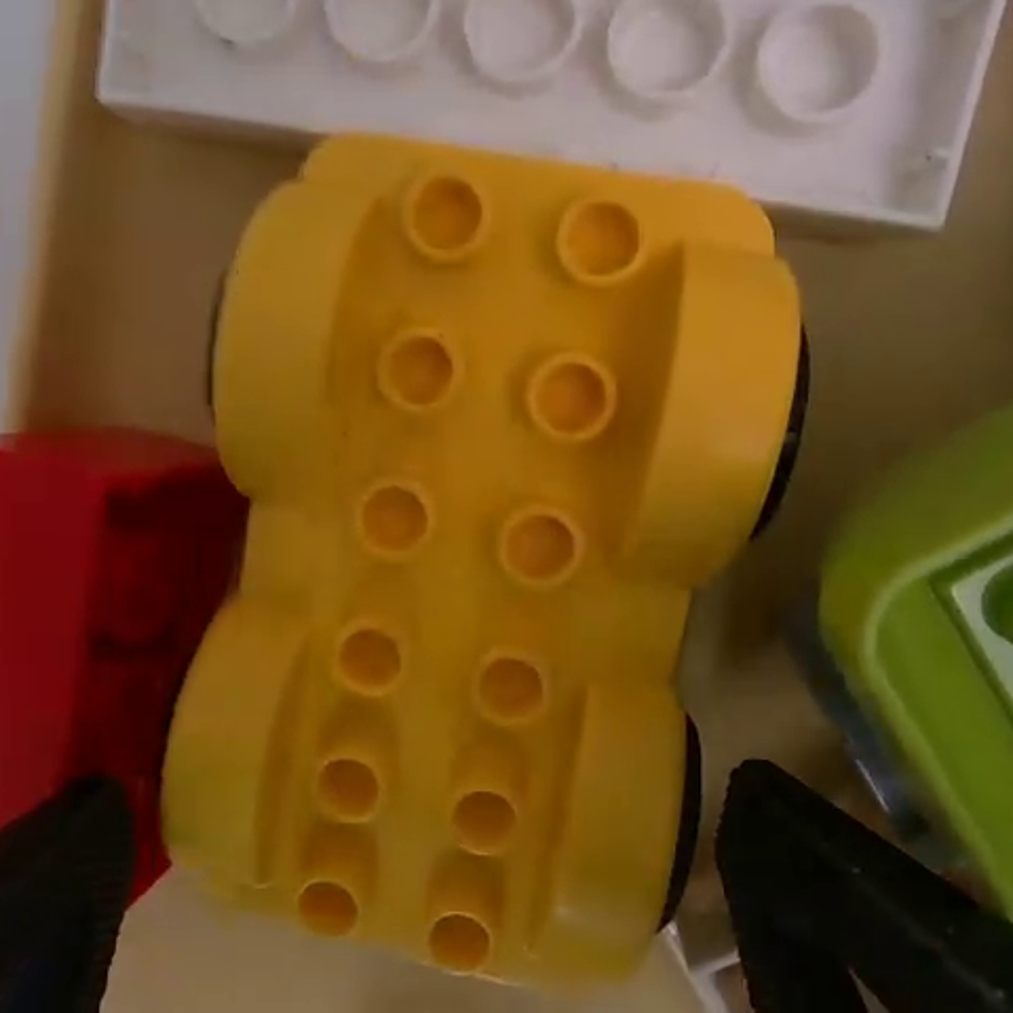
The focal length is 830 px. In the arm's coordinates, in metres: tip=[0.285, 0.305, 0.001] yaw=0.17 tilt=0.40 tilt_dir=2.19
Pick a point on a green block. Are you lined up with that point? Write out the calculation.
Green block: at (957, 526)
Where the gripper would land: (427, 813)
Error right in the image: about 0.048 m
Error up in the image: about 0.035 m
Image right, in the arm's axes = (cos(yaw), sin(yaw)) = (cos(0.17), sin(0.17)) = (0.986, 0.169)
Image up, in the arm's axes = (-sin(yaw), cos(yaw)) = (-0.169, 0.986)
Move = error right * image right + error up * image up = 0.048 * (0.986, 0.169) + 0.035 * (-0.169, 0.986) = (0.041, 0.043) m
Target = tip + move = (0.285, 0.305) + (0.041, 0.043) = (0.326, 0.348) m
Distance to move = sqrt(0.041^2 + 0.043^2) = 0.059 m
Lined up (within 0.02 m)? 0.059 >= 0.02, so no
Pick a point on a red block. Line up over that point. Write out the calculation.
Red block: at (5, 657)
Where the gripper would land: (427, 813)
Error right in the image: about -0.046 m
Error up in the image: about 0.019 m
Image right, in the arm's axes = (cos(yaw), sin(yaw)) = (cos(0.17), sin(0.17)) = (0.986, 0.169)
Image up, in the arm's axes = (-sin(yaw), cos(yaw)) = (-0.169, 0.986)
Move = error right * image right + error up * image up = -0.046 * (0.986, 0.169) + 0.019 * (-0.169, 0.986) = (-0.049, 0.011) m
Target = tip + move = (0.285, 0.305) + (-0.049, 0.011) = (0.236, 0.316) m
Distance to move = sqrt((-0.049)^2 + 0.011^2) = 0.050 m
Lined up before moving (within 0.02 m)? 0.050 >= 0.02, so no
